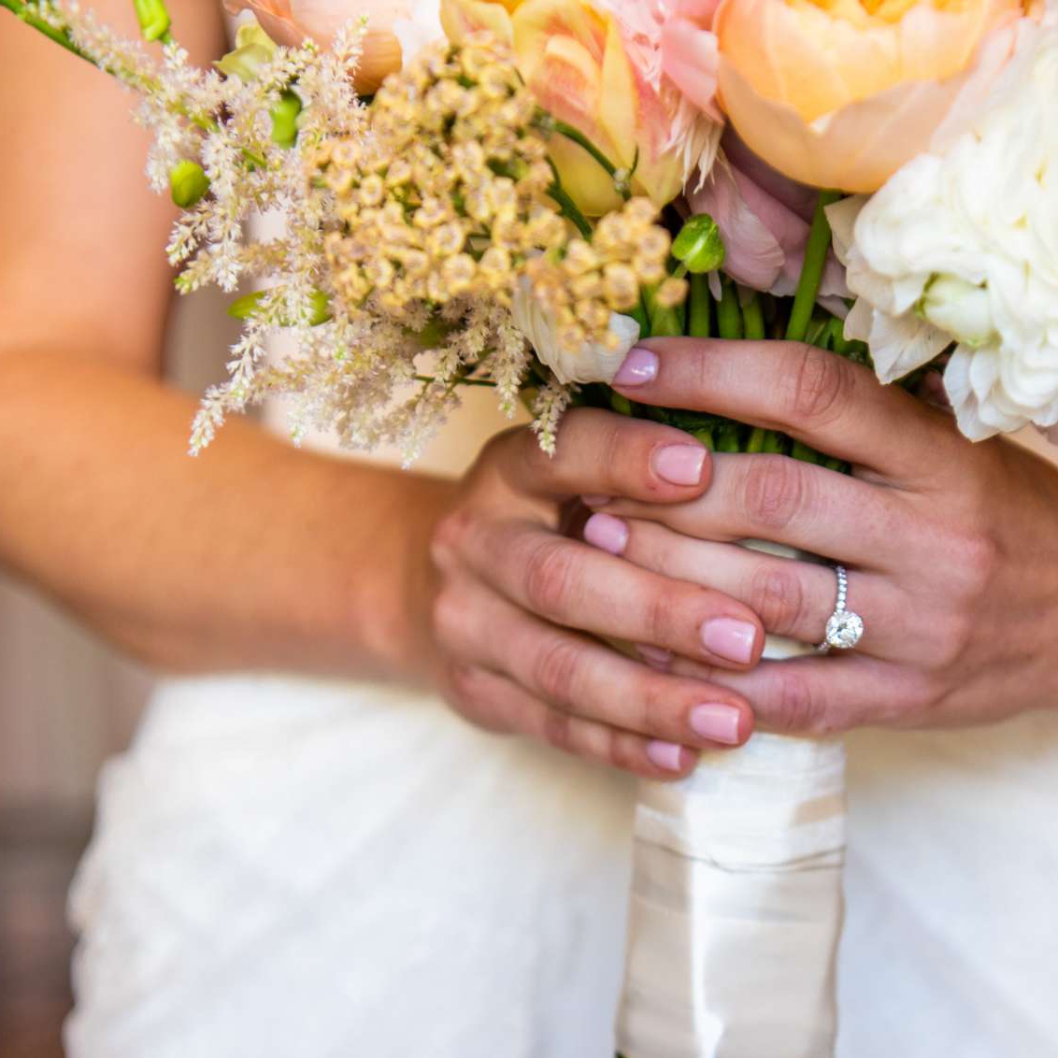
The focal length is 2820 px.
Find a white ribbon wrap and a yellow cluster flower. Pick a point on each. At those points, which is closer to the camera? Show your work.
White ribbon wrap: pixel (740, 918), depth ≈ 82.3 cm
Yellow cluster flower: pixel (473, 209), depth ≈ 69.3 cm
Depths: 69.3 < 82.3
Answer: yellow cluster flower
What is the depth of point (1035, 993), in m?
0.98
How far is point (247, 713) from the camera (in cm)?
99.8
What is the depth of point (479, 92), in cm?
68.2
